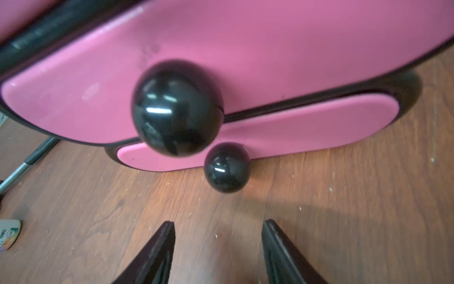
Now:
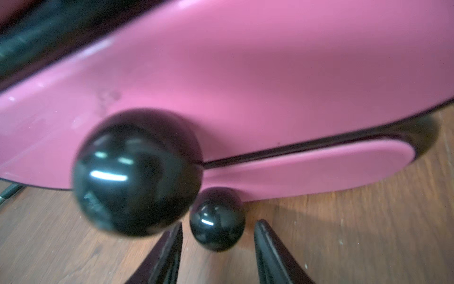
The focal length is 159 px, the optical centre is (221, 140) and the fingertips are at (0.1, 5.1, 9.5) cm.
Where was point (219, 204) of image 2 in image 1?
[229, 155]
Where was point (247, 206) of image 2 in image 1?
[253, 161]
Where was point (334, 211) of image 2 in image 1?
[328, 165]
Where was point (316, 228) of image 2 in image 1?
[311, 179]
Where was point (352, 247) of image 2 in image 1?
[341, 193]
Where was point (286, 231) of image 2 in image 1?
[285, 183]
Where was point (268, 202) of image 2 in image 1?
[271, 159]
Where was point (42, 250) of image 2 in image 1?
[71, 205]
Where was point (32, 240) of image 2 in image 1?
[61, 198]
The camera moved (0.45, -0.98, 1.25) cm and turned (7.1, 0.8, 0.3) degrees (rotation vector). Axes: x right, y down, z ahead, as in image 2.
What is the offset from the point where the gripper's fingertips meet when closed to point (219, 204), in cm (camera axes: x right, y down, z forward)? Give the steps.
Same point in image 1: (229, 155)
Lens distortion: small, but non-square pixels can throw off triangulation
Depth by eye ≈ 7.9 cm
Right of the camera ≈ -0.1 cm
Down from the camera ≈ 3.0 cm
From the fingertips = (right, down, depth) − fingertips = (-0.1, 3.0, 7.9) − (0.1, 5.1, 9.5) = (-0.2, -2.1, -1.6) cm
Is that point where the fingertips would close? no
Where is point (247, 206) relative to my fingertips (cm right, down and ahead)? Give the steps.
Same point in image 1: (253, 161)
Lens distortion: small, but non-square pixels can throw off triangulation
Depth by eye ≈ 11.3 cm
Right of the camera ≈ 1.9 cm
Down from the camera ≈ 4.4 cm
From the fingertips = (right, down, depth) − fingertips = (1.9, 4.4, 11.3) − (0.1, 5.1, 9.5) = (1.8, -0.7, 1.8) cm
Is that point where the fingertips would close? no
